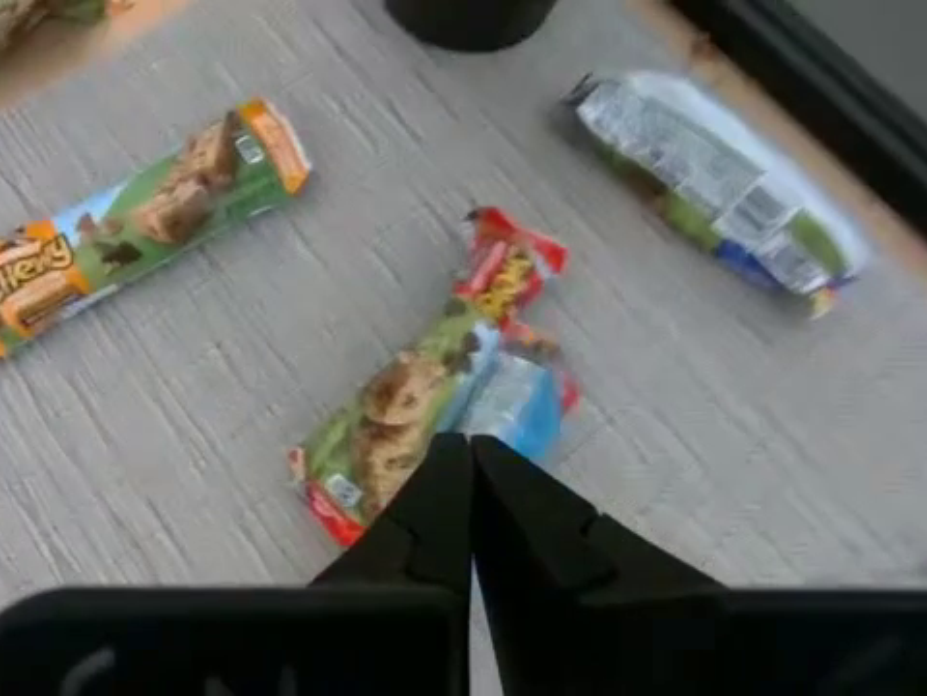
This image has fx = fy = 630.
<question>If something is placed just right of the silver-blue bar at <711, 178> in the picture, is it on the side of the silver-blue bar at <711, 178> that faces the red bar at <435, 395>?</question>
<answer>no</answer>
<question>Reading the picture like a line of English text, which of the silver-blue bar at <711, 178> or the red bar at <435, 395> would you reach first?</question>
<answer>the red bar</answer>
